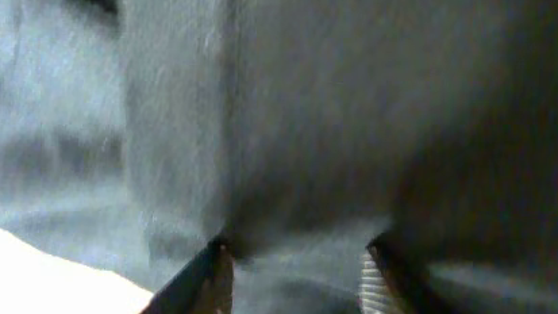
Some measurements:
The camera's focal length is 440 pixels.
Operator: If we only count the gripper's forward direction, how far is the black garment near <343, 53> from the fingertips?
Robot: 12 millimetres.
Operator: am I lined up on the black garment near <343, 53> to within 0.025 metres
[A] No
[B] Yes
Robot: [A]
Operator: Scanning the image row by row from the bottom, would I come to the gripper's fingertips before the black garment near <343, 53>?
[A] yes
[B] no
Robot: [A]
